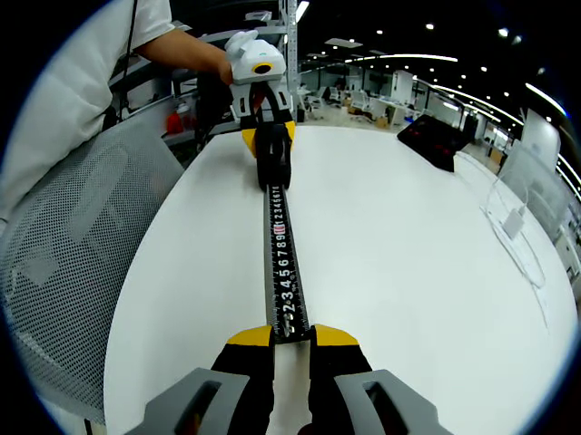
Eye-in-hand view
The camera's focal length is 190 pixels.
4.5 inches: is the blade at (282, 265) farther than that from the camera?
yes

How much extra distance from the camera does the case at (273, 154) have compared with point (423, 267), in inches?
2.4 inches

So how far away from us is point (170, 286) in this picture, in inches?
5.8 inches

Taking 10 inches as the threshold, is point (341, 242) beyond it from the camera?
no

Could you work out the distance between the case at (273, 154) and point (364, 112), in inches?
191.5 inches

Can you tell me whether point (215, 243) or point (364, 112) is closer to the camera?
point (215, 243)

Looking at this photo, what's the depth of point (340, 321), in inches?
5.2 inches

how far away is point (343, 79) from the camera in this shot
(in inches)
163.6 inches

